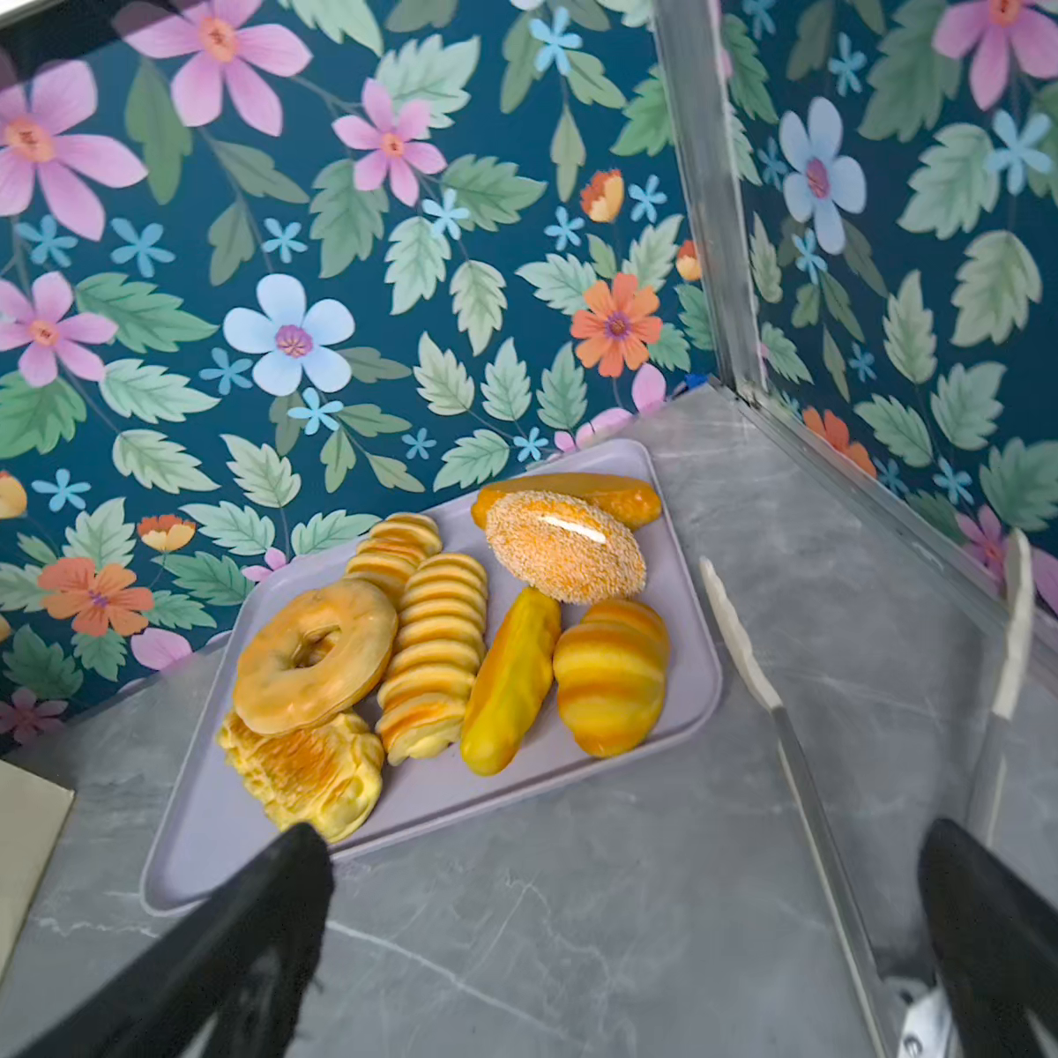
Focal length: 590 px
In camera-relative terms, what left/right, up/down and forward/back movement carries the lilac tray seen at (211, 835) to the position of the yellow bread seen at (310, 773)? 3.5 in to the right, 2.2 in up, 1.7 in back
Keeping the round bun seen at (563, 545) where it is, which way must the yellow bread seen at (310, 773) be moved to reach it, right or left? right
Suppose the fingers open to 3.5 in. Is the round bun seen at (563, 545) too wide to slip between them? nope
